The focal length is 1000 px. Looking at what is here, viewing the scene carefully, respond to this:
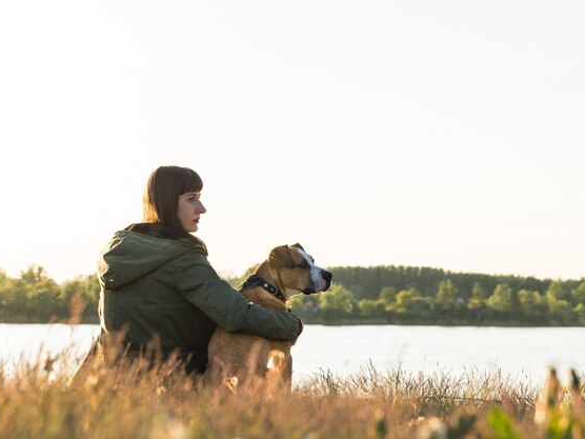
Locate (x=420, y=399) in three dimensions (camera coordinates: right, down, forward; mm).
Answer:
(1266, 1782, 9900)

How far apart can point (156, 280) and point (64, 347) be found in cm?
140

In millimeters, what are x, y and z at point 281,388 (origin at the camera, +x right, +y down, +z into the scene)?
(-56, 851, 5015)

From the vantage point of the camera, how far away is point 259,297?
272 inches

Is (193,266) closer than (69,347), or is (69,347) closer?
(69,347)

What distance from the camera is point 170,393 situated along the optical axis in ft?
17.6

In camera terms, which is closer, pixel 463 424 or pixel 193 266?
pixel 463 424

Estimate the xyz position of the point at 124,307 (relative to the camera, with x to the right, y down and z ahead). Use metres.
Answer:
(-1.11, 0.58, 6.59)

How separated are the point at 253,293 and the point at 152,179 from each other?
109cm

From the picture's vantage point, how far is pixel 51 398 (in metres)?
4.62

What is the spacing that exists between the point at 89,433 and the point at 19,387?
1.17m

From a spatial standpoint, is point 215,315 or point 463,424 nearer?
point 463,424

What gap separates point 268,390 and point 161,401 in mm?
813

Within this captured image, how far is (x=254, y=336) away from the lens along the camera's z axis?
6.45 m

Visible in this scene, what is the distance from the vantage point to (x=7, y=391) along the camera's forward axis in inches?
181

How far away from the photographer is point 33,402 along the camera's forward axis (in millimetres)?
4449

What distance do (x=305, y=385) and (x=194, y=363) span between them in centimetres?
135

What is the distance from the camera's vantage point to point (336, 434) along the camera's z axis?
4392mm

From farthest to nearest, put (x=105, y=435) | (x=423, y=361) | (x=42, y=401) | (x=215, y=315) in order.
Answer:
(x=423, y=361)
(x=215, y=315)
(x=42, y=401)
(x=105, y=435)

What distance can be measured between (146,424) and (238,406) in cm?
58

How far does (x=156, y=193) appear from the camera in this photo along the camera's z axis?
21.4 feet

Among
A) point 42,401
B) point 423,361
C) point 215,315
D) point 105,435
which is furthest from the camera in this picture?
point 423,361

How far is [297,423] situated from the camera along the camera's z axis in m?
4.45
